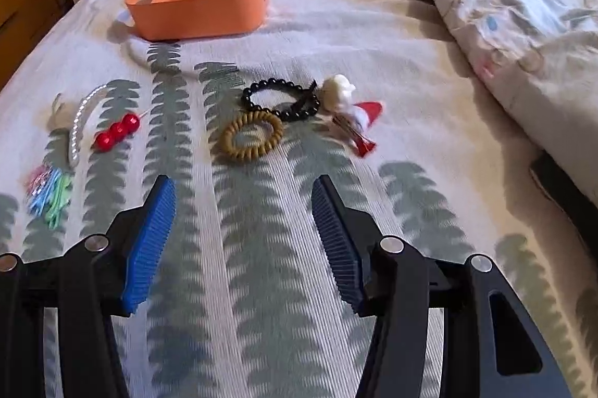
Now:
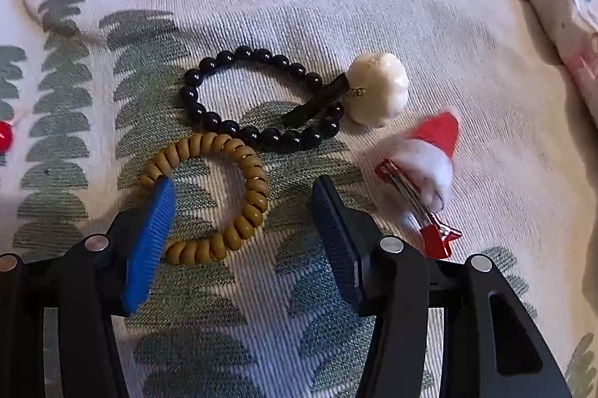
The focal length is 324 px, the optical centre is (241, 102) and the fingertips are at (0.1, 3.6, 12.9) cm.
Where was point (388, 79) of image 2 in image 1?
[337, 84]
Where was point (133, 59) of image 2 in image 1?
[214, 86]
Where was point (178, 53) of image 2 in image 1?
[239, 82]
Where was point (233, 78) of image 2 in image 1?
[266, 92]
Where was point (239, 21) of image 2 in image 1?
[269, 66]
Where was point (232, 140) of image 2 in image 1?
[266, 114]
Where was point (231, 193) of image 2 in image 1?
[266, 135]
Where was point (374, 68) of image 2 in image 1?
[331, 80]
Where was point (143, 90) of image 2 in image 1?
[221, 99]
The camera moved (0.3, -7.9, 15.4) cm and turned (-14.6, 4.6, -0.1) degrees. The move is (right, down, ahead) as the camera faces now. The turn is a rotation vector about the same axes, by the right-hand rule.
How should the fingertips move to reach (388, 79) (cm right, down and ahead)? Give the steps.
Same point in image 1: (337, 84)
Lens distortion: small
Corrected for the turn = (337, 84) rotated by (14.6, -4.6, 0.1) degrees = (313, 0)
Shift in y = 0 - 79 = -79 px
Pixels from centre = 0 - 102 = -102 px
Depth = (focal length * move down - pixels from centre * move ahead) / shift = (324 * (-7.9) - (-102) * 15.4) / (-79) = (-2559.6 - (-1570.8)) / (-79) = -988.8 / (-79) = 12.5 cm
Right of the camera ~ 6.1 cm
Down from the camera ~ -0.9 cm
Offset = (right, down, depth) - fingertips = (6.1, -0.9, 12.5) - (0.1, 3.6, 12.9) = (6.0, -4.5, -0.4) cm
Would the fingertips close on that exact spot? no
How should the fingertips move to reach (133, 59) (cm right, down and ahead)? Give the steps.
Same point in image 1: (214, 86)
Lens distortion: small
Corrected for the turn = (214, 86) rotated by (14.6, -4.6, 0.1) degrees = (186, 0)
Shift in y = 0 - 59 = -59 px
Pixels from centre = 0 - 102 = -102 px
Depth = (focal length * move down - pixels from centre * move ahead) / shift = (324 * (-7.9) - (-102) * 15.4) / (-59) = (-2559.6 - (-1570.8)) / (-59) = -988.8 / (-59) = 16.8 cm
Right of the camera ~ -5.9 cm
Down from the camera ~ -2.3 cm
Offset = (right, down, depth) - fingertips = (-5.9, -2.3, 16.8) - (0.1, 3.6, 12.9) = (-6.0, -5.9, 3.9) cm
Would the fingertips close on that exact spot? no
